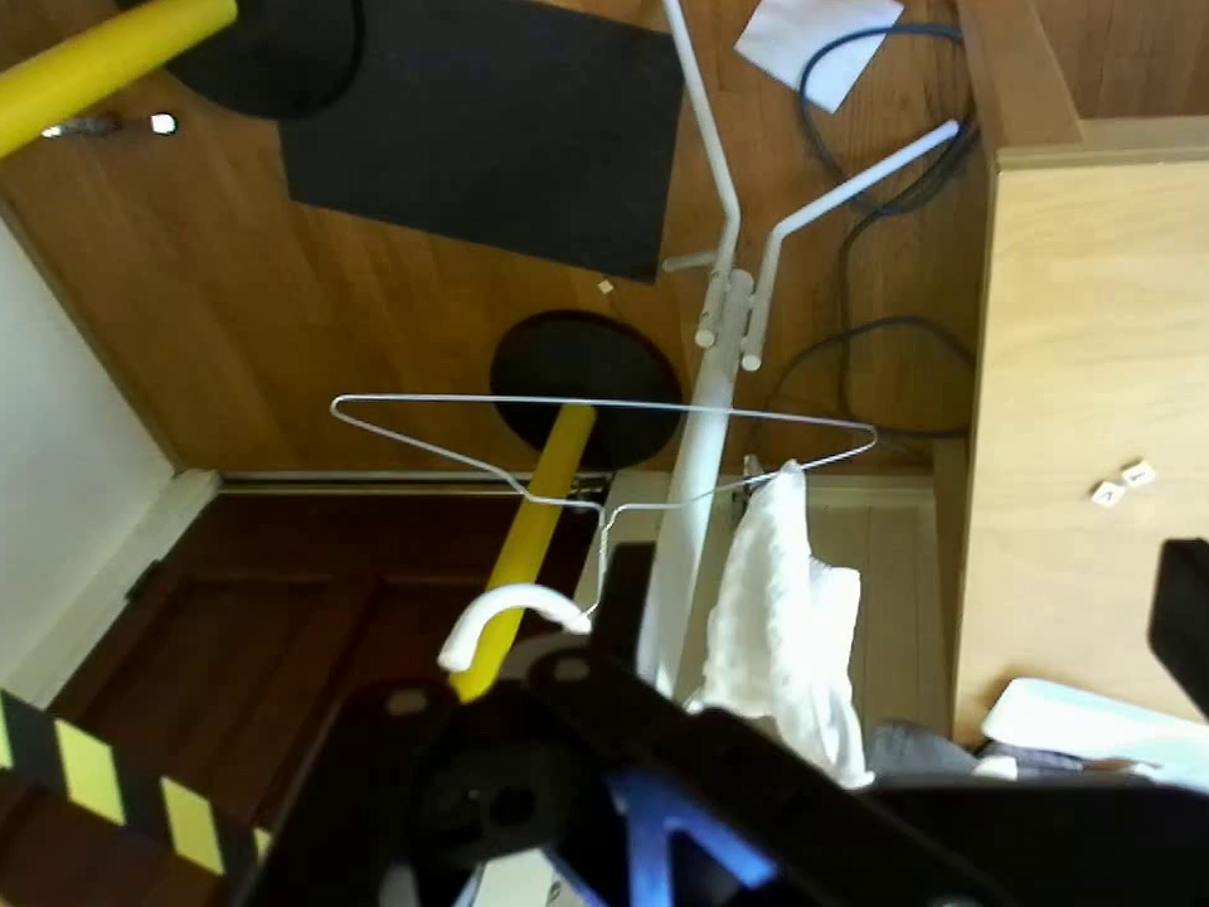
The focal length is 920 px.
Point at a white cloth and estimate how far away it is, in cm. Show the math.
Location: (790, 596)
Edges: (708, 631), (855, 622)
Apparent size = √((855 - 708)² + (631 - 622)²) = 147 px
Physical size ≈ 10.3 cm
Depth = focal length × physical size / apparent size = 920 × 10.3 / 147 = 64.5 cm
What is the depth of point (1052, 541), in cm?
77.1
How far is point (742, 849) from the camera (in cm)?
8.1
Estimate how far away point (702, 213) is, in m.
1.41
